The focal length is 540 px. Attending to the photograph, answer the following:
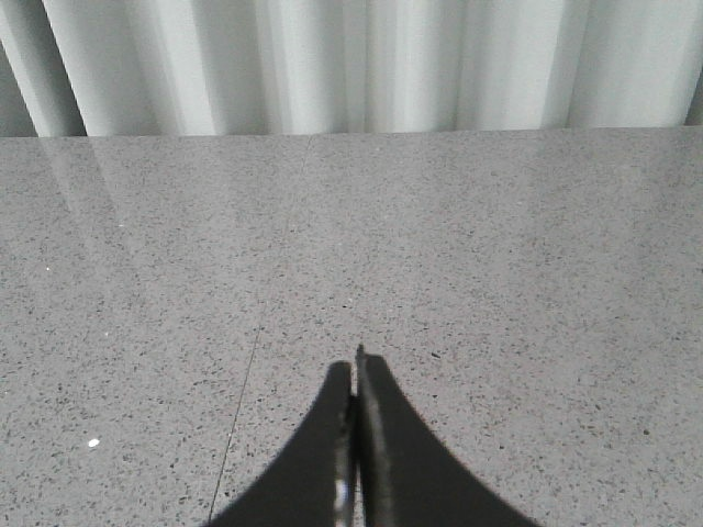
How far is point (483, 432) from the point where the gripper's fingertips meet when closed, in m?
0.223

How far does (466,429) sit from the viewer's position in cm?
31.4

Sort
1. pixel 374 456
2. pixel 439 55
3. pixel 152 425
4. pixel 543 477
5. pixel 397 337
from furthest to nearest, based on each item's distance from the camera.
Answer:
pixel 439 55
pixel 397 337
pixel 152 425
pixel 543 477
pixel 374 456

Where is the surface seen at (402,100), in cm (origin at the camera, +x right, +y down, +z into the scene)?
(6.4, -17.7, 63.9)

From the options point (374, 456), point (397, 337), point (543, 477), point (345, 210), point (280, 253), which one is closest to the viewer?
point (374, 456)

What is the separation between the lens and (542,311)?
0.392 meters

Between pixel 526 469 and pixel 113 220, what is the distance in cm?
41.4

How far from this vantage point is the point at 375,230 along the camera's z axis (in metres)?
0.485

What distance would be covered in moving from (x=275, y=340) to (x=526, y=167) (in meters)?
0.342

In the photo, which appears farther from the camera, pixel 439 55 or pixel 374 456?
pixel 439 55

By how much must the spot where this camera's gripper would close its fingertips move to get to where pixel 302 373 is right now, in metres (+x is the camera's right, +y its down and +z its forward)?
(-0.033, 0.048, 0.236)

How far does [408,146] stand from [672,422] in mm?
396

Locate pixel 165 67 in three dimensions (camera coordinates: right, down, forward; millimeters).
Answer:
(-213, -214, 636)

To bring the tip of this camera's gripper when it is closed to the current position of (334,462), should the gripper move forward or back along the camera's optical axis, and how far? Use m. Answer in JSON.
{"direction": "back", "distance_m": 0.041}

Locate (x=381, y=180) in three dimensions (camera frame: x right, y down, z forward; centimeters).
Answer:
(3.5, -7.2, 55.7)

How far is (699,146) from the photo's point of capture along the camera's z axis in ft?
1.952

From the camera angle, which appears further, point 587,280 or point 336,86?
point 336,86

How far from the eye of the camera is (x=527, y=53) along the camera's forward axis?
60.6cm

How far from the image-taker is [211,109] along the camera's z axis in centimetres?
63.7

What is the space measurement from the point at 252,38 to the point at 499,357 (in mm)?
461

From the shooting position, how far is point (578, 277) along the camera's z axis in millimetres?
422

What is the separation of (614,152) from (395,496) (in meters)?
0.610

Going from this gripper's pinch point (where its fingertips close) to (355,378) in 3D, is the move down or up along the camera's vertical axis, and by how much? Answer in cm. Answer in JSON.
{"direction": "down", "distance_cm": 3.4}

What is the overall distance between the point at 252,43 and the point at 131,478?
0.490m

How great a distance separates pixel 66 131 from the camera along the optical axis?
689mm

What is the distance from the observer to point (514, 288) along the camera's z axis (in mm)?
414

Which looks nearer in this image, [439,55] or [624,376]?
[624,376]
